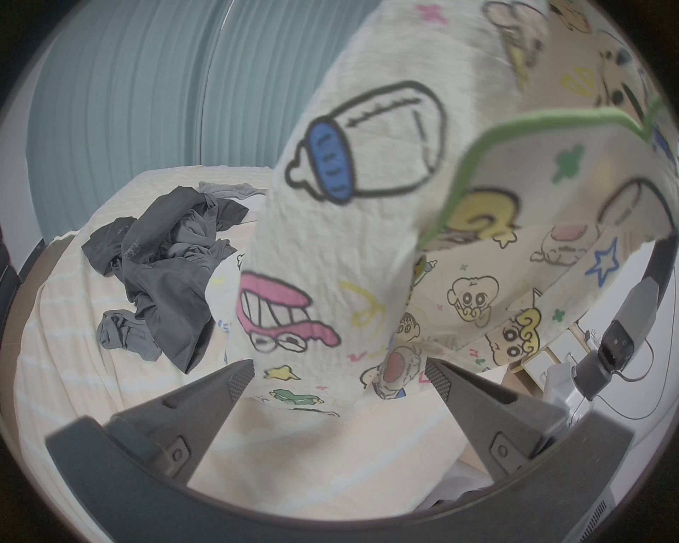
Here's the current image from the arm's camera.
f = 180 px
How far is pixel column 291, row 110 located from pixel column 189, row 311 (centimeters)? 152.6 centimeters
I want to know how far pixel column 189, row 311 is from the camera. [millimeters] 172 millimeters
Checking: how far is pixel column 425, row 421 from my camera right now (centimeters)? 18.5 centimeters
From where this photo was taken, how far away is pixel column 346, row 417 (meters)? 0.176 meters
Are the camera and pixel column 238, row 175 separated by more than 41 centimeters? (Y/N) Y
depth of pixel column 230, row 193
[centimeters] 39.4 centimeters
